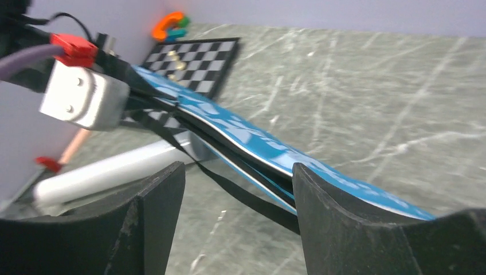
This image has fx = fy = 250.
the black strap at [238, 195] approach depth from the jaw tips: 12.8 cm
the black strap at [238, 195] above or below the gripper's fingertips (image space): below
